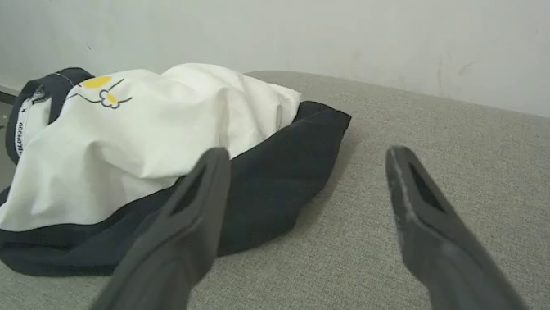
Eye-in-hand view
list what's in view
Black and white cloth item, grey textured surface, pale wall, two gripper fingers
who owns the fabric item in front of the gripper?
Can't tell who owns it from the photo.
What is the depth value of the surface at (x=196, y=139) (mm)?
Close to 320mm.
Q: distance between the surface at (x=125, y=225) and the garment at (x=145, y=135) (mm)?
About 69mm apart.
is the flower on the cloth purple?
No, the flower design is yellow and white with a dark outline.
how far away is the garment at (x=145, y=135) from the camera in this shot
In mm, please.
The camera is 328mm from the garment at (x=145, y=135).
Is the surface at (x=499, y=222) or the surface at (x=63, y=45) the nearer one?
the surface at (x=499, y=222)
